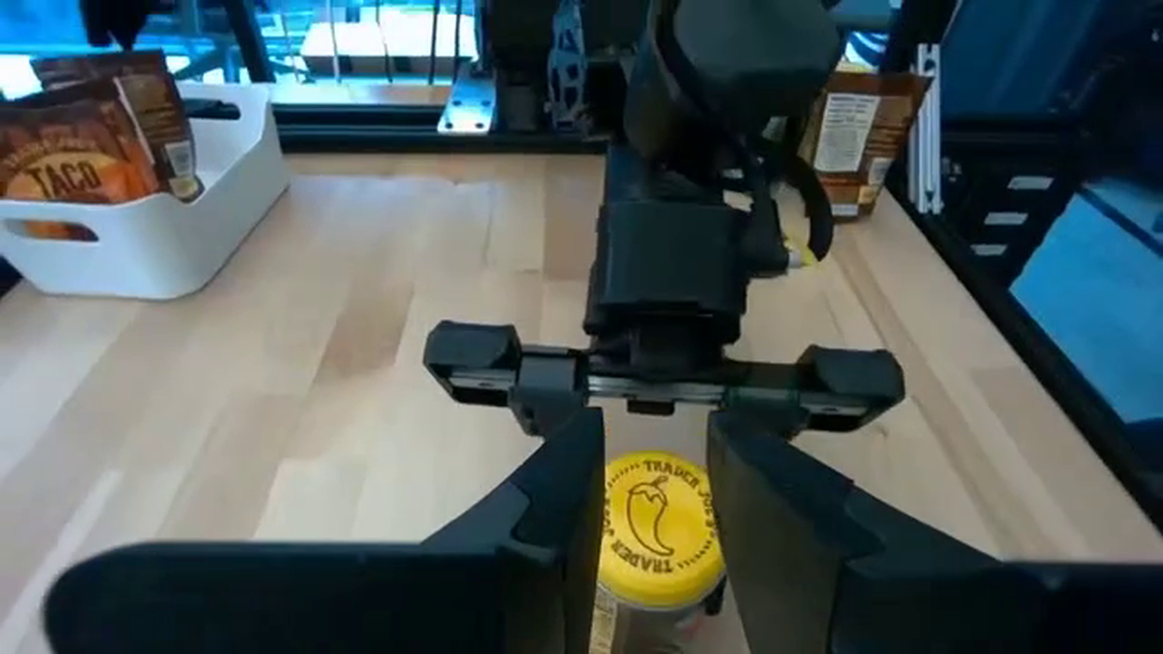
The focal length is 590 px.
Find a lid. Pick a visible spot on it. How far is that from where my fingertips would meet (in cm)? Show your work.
Where the fingertips would meet: pixel (641, 435), depth ≈ 11.0 cm
Lid: pixel (660, 569), depth ≈ 17.4 cm
Ahead = object depth − fingertip depth = 17.4 − 11.0 = 6.4 cm
Right of the fingertips ≈ 1.2 cm
Down from the fingertips ≈ 5.1 cm
Total distance = √(ahead² + right² + down²) = √(6.4² + 1.2² + 5.1²) = 8.3 cm
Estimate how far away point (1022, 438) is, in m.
0.35
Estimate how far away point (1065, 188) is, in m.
0.63
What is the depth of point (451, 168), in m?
0.56
